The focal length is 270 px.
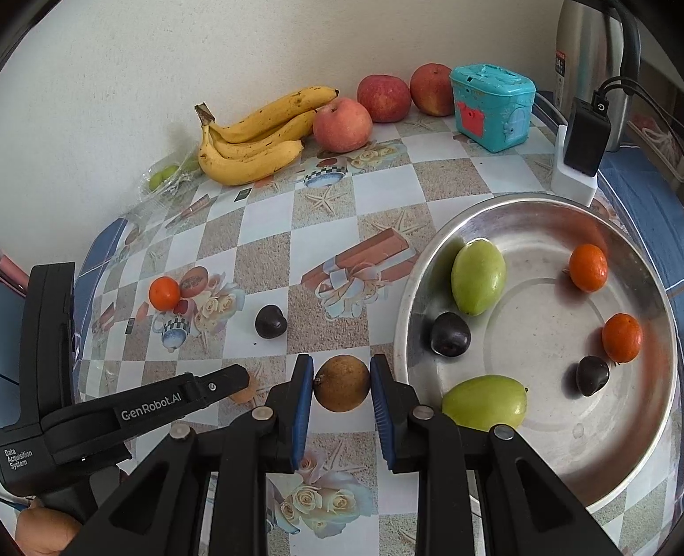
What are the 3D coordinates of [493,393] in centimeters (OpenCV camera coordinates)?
(7.9, 5.9, 11.6)

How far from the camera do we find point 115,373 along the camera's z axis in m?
0.25

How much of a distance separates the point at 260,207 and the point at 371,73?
27.3cm

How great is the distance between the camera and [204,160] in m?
0.33

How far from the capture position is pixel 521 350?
0.15 m

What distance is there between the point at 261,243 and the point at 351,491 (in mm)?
234

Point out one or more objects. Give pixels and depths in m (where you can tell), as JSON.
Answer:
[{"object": "metal tray", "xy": [640, 431]}, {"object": "charger", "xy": [583, 139]}, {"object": "loose dark plum", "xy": [270, 321], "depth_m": 0.201}, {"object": "teal toy box", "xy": [492, 106], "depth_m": 0.195}, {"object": "steel flask", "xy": [592, 55]}, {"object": "tangerine", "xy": [164, 293], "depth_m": 0.249}]

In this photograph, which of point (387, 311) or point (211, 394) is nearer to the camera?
point (211, 394)

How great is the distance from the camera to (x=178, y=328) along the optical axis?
252 millimetres

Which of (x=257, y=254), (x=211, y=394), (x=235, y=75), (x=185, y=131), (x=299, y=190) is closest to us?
(x=211, y=394)

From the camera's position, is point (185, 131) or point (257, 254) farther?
point (185, 131)

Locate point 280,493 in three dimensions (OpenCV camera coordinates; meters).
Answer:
(-0.044, 0.152, 0.144)

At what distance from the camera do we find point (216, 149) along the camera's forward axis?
1.129 ft

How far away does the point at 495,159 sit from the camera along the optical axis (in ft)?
0.78

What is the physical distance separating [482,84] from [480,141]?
0.245 ft

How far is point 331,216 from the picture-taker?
0.26 meters

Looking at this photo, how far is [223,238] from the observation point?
0.29 m

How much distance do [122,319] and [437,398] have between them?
408mm
